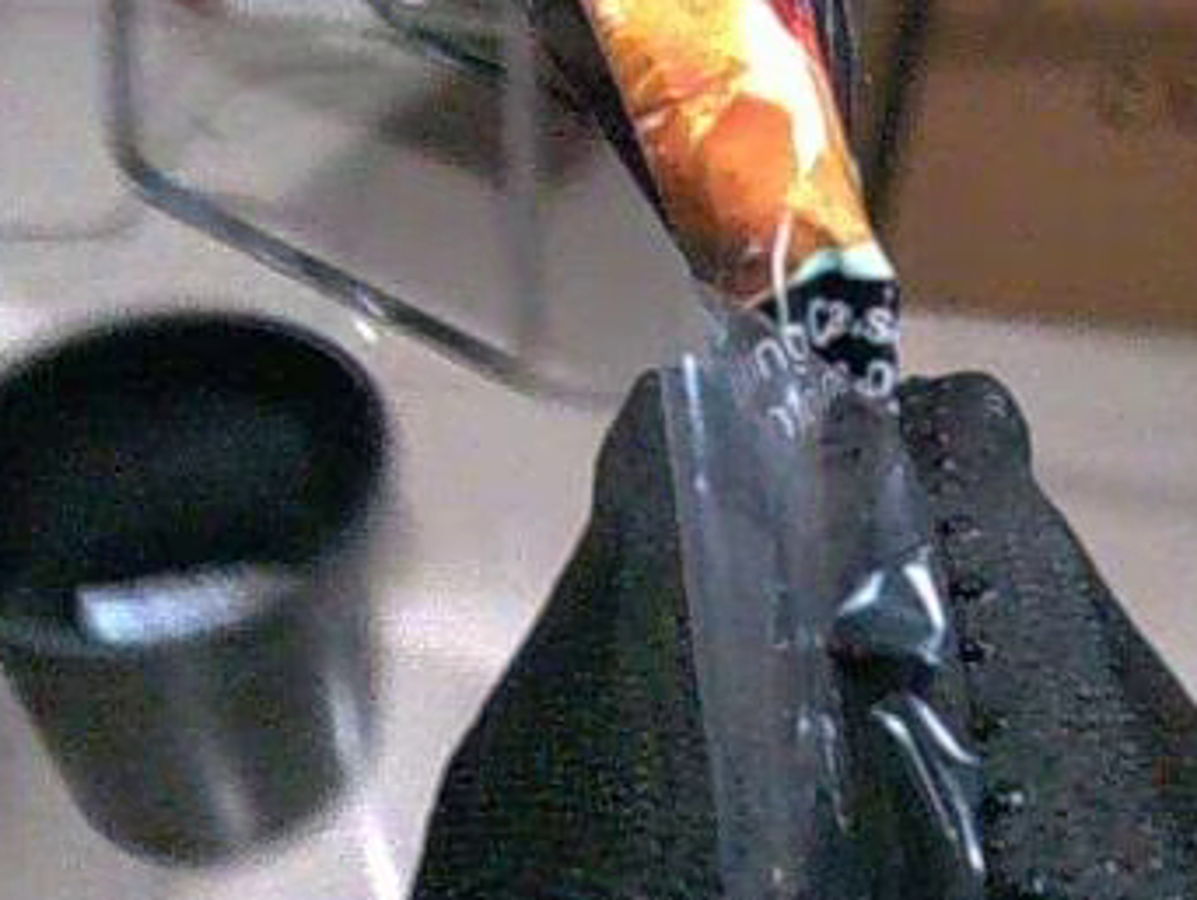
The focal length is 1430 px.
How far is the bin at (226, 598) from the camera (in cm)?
84.9
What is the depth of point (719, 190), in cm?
9.4
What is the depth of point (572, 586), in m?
0.072
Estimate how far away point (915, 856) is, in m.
0.061
